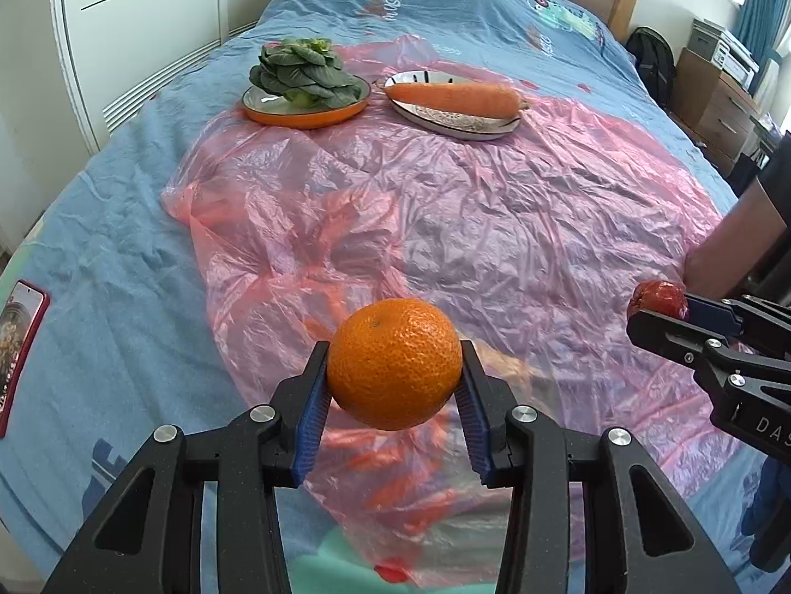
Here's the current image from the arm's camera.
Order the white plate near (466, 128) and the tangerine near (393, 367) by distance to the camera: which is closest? Looks like the tangerine.
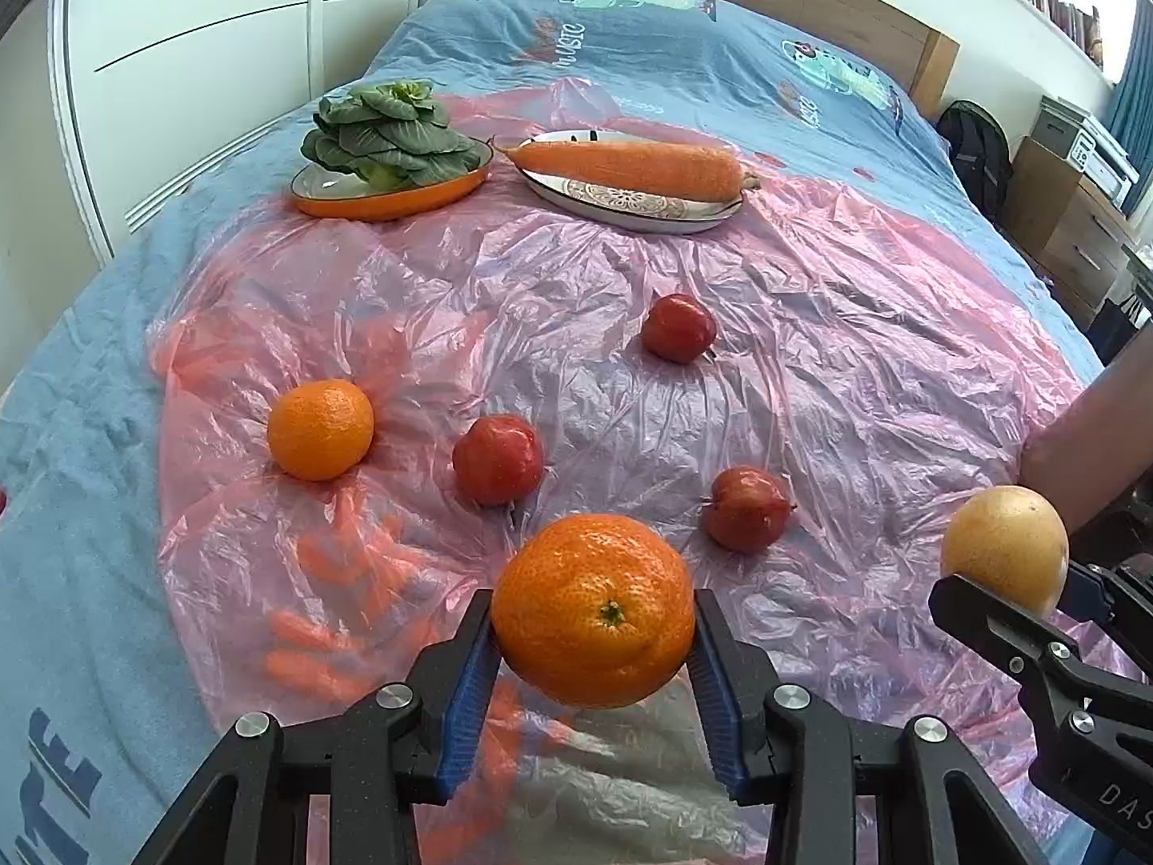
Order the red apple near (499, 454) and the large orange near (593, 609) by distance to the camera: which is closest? Looks like the large orange.
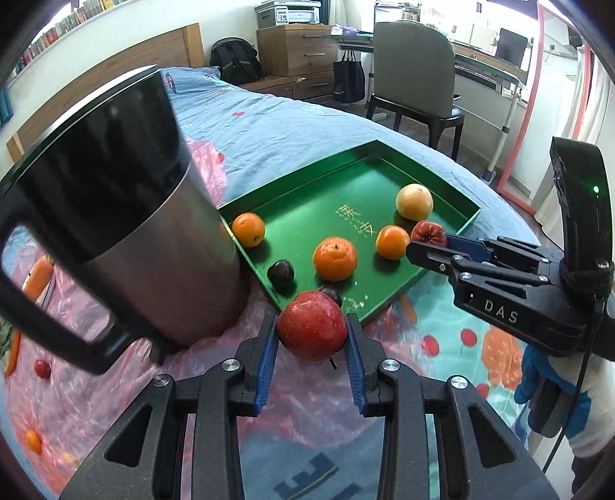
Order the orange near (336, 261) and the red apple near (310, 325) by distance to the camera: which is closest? Looks like the red apple.
